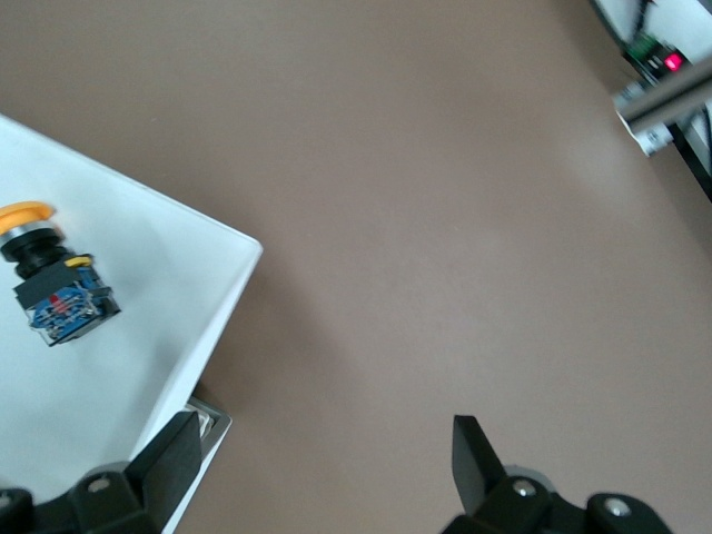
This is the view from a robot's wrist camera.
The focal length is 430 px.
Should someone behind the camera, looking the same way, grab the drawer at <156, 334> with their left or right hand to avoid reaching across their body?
left
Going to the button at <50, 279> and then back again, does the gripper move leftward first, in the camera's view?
yes
